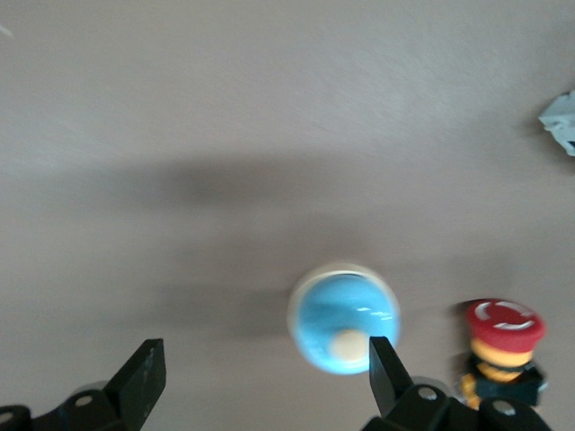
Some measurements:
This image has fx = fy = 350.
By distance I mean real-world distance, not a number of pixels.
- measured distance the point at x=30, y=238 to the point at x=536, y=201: 30.7 centimetres
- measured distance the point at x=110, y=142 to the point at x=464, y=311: 23.7 centimetres
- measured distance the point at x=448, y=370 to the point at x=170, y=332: 18.3 centimetres
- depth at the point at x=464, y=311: 21.4 centimetres
